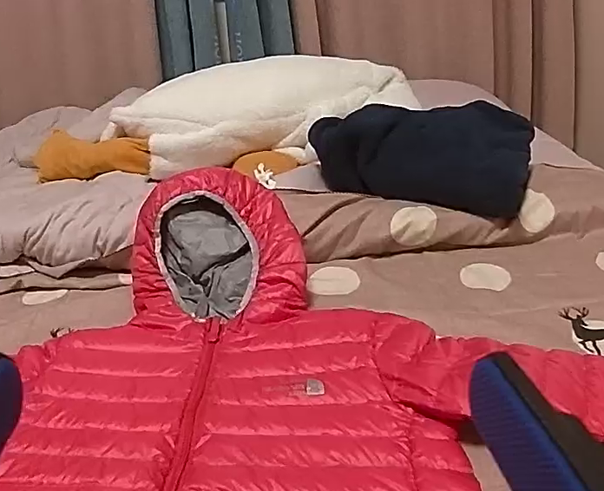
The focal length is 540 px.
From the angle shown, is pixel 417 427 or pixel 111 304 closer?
pixel 417 427

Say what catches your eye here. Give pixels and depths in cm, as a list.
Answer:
- navy garment [423, 154]: 73.3 cm

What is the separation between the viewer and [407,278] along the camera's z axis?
67.0 cm

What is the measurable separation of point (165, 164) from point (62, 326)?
36.0 cm

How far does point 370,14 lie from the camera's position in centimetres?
137.4

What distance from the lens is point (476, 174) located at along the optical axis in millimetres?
708

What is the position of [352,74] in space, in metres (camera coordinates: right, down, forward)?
(0.099, -0.320, 0.964)

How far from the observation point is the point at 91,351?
51.8 cm

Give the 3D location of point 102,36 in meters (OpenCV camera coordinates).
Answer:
(-0.572, -0.605, 1.383)

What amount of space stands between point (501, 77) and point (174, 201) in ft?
4.001

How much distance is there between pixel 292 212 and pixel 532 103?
1.170 metres

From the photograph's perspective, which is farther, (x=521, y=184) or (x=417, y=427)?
(x=521, y=184)

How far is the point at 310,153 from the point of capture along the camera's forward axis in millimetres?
855

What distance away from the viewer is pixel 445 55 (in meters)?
1.428

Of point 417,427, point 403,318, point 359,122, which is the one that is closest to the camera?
point 417,427

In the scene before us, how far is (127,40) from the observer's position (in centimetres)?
139.4

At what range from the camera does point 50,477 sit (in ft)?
1.136

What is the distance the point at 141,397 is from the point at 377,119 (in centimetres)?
50.7
